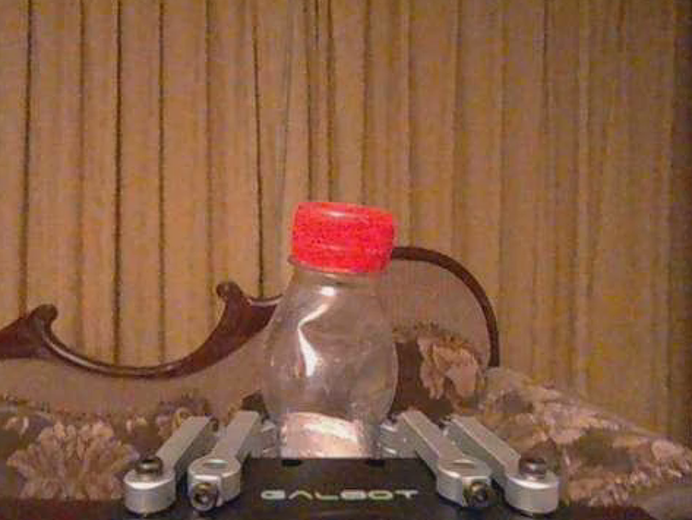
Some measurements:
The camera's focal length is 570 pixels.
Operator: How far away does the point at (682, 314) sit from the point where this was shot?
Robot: Around 2.39 metres.
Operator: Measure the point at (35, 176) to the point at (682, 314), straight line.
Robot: Around 2.62 metres.
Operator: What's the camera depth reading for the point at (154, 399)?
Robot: Around 1.56 metres.
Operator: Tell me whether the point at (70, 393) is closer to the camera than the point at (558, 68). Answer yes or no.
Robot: Yes.
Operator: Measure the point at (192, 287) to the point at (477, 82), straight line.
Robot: Around 1.39 metres.
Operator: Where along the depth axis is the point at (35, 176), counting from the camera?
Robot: Around 2.13 metres.
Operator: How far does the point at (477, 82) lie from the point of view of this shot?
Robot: Around 2.33 metres.
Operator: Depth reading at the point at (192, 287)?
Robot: Around 2.21 metres.
